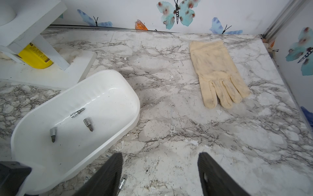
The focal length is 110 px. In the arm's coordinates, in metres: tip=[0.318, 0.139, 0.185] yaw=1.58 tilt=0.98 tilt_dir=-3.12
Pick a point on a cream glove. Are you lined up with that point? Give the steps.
Cream glove: pixel (218, 73)
Going straight down, the gripper lands at: (159, 162)
Offset right in the picture: about 0.181 m
Offset up in the picture: about 0.225 m
Picture right, in the arm's axes = (cos(yaw), sin(yaw)) = (cos(1.58), sin(1.58)) = (-0.009, 1.000)
Picture up, in the arm's axes = (-sin(yaw), cos(yaw)) = (-1.000, -0.009)
Move = offset right * picture right + offset up * picture up = 0.181 * (-0.009, 1.000) + 0.225 * (-1.000, -0.009) = (-0.227, 0.179) m
Target = tip + move = (0.318, 0.139) + (-0.227, 0.179) = (0.091, 0.318) m
Length of the move = sqrt((-0.227)^2 + 0.179^2) = 0.289 m
Lined up (within 0.02 m)? 0.289 >= 0.02, so no
